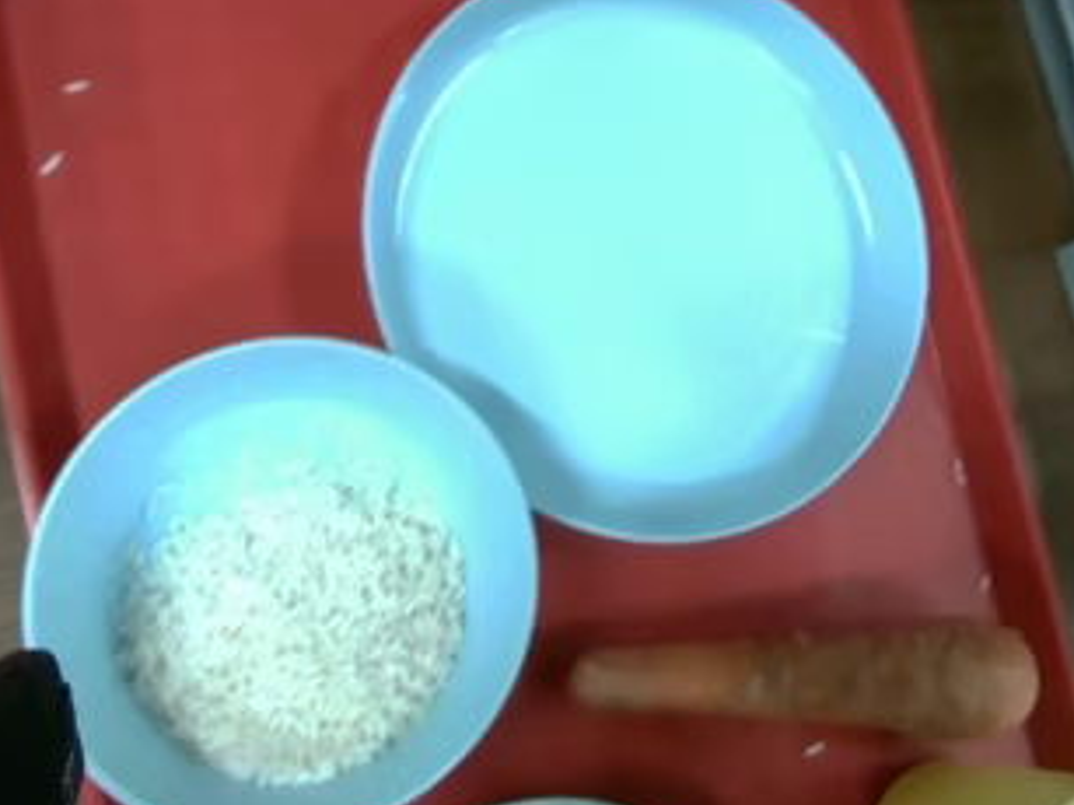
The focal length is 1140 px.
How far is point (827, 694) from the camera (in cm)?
33.6
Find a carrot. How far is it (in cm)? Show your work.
Pixel: (939, 677)
Edge pixels: (571, 680), (1037, 680)
Size in pixels = 1037 - 571 = 466 px
True size ≈ 14.3 cm
Distance from the camera = focal length × true size / size in pixels = 1140 × 14.3 / 466 = 35.0 cm
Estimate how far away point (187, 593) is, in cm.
29.8
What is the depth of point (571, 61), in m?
0.366
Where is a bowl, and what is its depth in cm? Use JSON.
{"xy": [278, 397], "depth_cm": 30.1}
